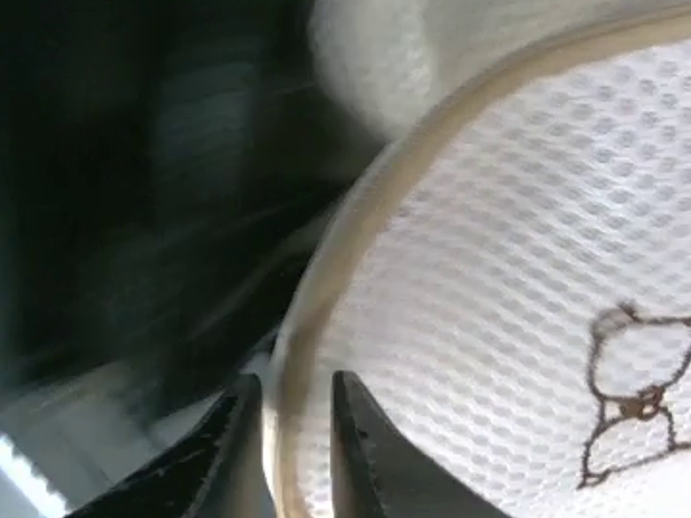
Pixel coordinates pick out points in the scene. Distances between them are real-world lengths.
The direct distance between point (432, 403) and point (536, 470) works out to 35 mm.
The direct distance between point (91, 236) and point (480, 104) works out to 77 mm.
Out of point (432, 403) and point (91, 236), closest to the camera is point (91, 236).
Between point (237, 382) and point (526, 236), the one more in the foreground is point (237, 382).
